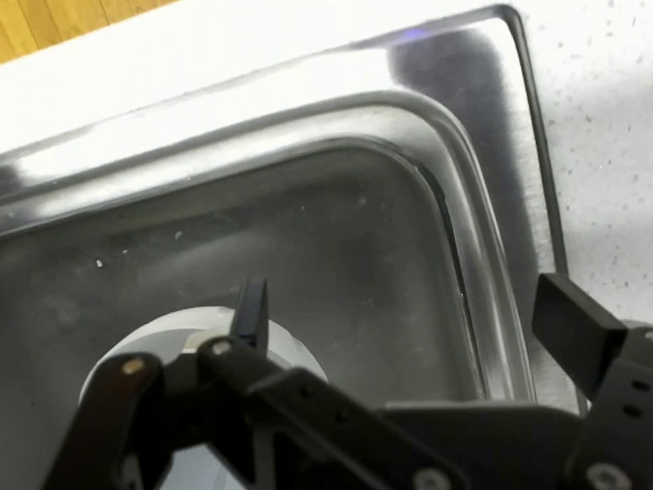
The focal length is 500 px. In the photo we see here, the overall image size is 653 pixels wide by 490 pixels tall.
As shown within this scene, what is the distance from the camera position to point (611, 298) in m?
0.26

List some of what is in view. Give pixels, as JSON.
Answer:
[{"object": "bowl", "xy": [160, 340]}]

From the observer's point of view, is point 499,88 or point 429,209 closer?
point 499,88

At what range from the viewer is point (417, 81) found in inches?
8.90

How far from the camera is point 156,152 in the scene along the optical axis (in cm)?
24.7

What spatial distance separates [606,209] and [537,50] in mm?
84

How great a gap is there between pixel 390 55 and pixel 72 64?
0.501 feet

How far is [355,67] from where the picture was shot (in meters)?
0.23

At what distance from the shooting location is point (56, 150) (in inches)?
9.85

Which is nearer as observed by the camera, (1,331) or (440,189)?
(440,189)

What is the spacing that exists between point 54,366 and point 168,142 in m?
0.27

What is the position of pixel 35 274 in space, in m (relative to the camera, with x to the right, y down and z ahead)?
(-0.226, 0.023, 0.377)

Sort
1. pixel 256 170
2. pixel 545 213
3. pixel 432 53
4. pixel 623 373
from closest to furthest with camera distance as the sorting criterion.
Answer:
pixel 623 373
pixel 432 53
pixel 545 213
pixel 256 170

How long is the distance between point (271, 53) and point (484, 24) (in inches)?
3.74

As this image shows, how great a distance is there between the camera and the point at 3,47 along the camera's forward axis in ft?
3.58

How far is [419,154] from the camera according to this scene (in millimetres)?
242

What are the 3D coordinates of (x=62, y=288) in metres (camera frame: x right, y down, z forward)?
(-0.206, 0.034, 0.380)

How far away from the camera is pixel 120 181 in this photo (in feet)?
0.84
